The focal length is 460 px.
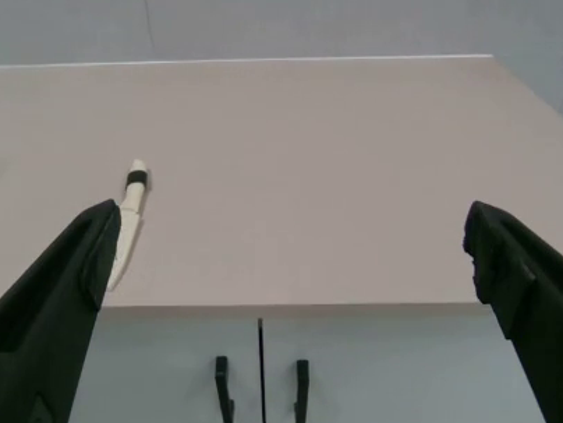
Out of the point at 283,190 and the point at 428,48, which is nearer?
the point at 283,190

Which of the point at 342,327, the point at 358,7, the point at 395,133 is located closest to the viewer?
the point at 342,327

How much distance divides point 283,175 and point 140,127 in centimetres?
20.2

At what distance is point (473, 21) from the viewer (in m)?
0.830

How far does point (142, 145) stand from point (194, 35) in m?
0.370

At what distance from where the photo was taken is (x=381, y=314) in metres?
0.377

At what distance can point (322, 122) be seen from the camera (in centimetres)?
57.6

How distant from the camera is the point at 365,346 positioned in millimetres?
412

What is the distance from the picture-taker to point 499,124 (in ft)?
1.916

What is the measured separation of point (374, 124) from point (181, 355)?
35.4cm

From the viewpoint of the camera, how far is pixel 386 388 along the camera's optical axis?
1.505 feet

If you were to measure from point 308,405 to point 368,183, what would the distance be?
244 millimetres

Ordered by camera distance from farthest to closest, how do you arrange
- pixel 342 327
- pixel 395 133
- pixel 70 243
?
pixel 395 133 > pixel 342 327 > pixel 70 243

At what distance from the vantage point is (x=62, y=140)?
1.760ft

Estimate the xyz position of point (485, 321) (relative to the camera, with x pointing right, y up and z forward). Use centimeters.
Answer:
(17.0, -9.2, 38.4)

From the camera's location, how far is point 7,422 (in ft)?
0.207

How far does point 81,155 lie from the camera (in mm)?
510

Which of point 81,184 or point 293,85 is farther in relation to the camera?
point 293,85

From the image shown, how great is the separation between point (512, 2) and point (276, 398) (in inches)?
30.39

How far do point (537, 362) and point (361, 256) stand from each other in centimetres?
31.3

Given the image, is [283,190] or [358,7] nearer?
[283,190]

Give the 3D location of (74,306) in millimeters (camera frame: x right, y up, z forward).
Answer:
(-42, -19, 89)

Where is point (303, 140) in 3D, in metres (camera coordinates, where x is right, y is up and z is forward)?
(0.024, 0.083, 0.543)
